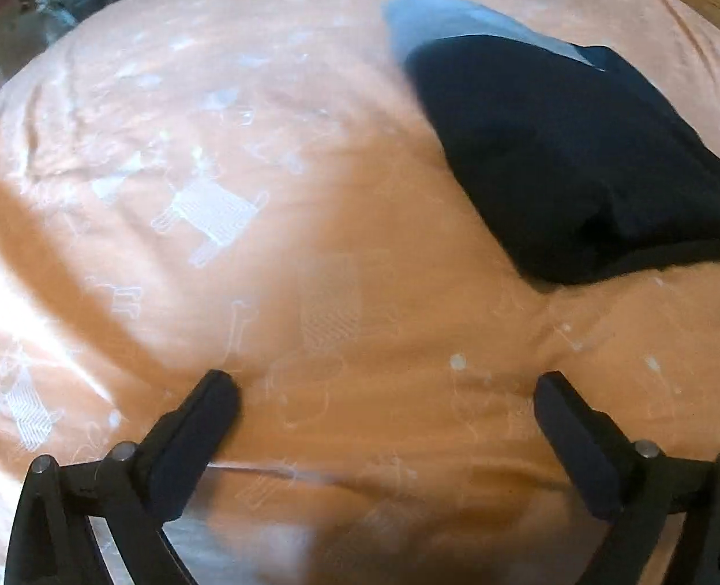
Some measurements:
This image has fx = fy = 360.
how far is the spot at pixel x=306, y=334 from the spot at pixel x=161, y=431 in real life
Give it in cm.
The actual distance between the spot at pixel x=161, y=431 and the spot at pixel x=306, y=334 is close to 5.5 cm.
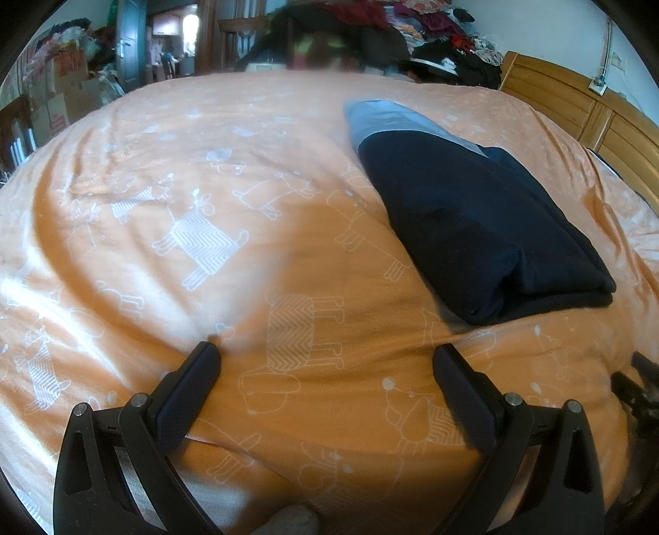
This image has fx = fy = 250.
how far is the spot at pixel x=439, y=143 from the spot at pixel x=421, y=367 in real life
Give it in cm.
The actual distance between the spot at pixel x=421, y=367 and the spot at pixel x=439, y=143 is close to 22.2 cm.
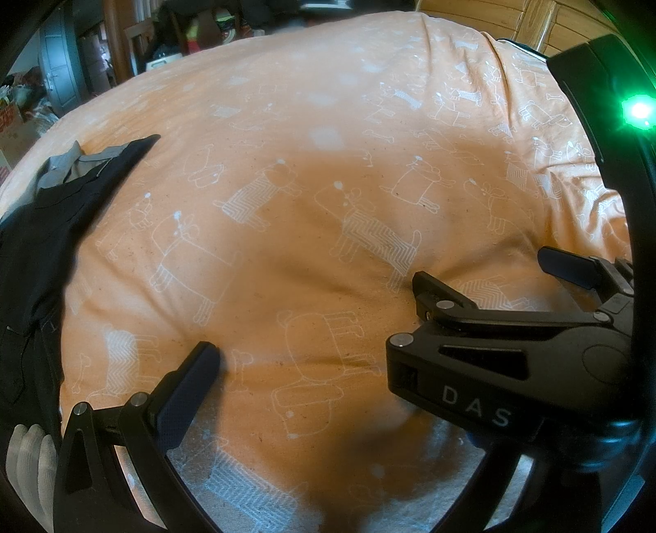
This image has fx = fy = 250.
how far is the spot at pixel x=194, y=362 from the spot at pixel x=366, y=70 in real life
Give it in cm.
The actual distance between the spot at pixel x=366, y=70 and the spot at pixel x=194, y=362 is close to 27.6 cm.
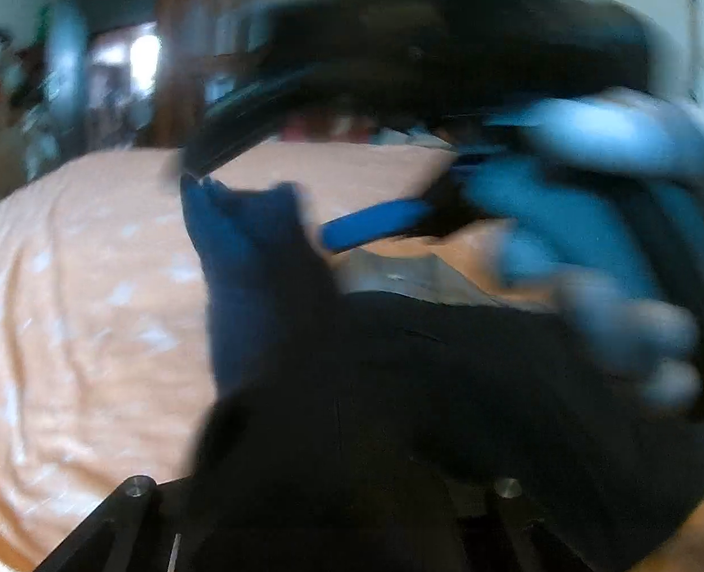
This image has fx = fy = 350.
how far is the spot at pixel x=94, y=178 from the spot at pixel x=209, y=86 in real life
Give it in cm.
The actual distance between the spot at pixel x=209, y=86 and the spot at pixel x=94, y=178 is close to 124.7 cm.
